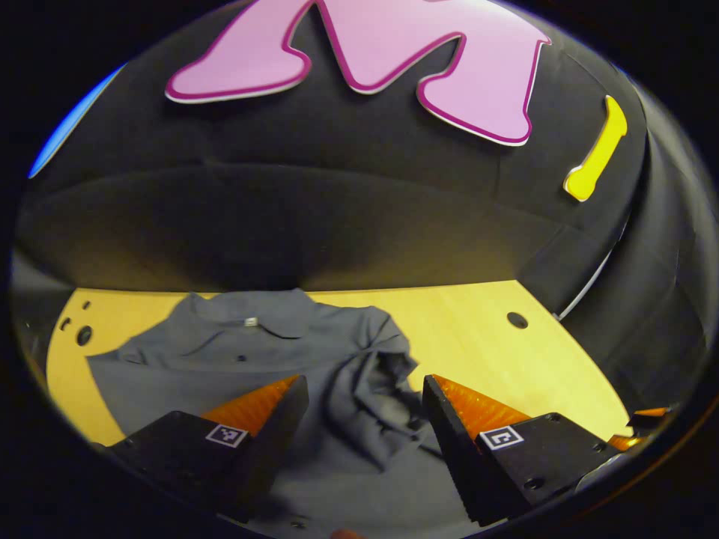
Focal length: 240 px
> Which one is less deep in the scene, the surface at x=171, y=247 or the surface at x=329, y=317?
The surface at x=171, y=247.
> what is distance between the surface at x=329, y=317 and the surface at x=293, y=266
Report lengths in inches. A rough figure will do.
Around 4 inches.
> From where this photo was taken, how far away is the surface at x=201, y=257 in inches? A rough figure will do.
Around 10 inches.
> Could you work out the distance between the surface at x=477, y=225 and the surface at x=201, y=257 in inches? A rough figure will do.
Around 15 inches.
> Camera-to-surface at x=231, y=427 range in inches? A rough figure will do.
Around 3 inches.
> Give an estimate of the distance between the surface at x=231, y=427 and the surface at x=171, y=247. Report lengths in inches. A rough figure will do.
Around 10 inches.
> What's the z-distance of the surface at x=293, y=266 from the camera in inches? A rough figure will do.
Around 12 inches.
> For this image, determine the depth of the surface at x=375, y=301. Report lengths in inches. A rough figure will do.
Around 15 inches.
